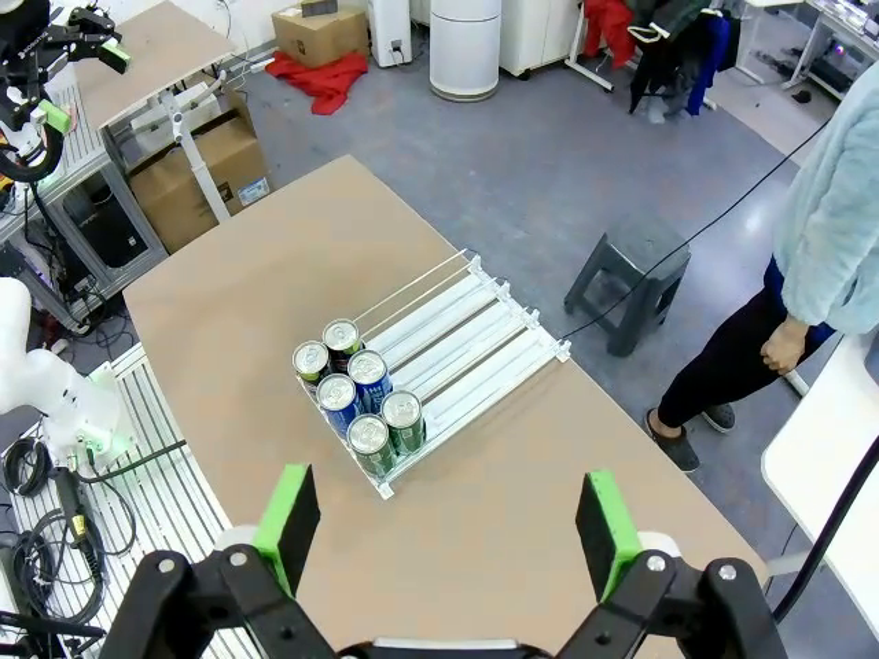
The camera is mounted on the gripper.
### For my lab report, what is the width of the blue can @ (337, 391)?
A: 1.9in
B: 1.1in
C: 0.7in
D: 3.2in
A: 1.9in

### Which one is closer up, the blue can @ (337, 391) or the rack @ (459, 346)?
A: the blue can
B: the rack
A: the blue can

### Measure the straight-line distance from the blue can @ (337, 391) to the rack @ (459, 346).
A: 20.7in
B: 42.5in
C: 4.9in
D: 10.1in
D: 10.1in

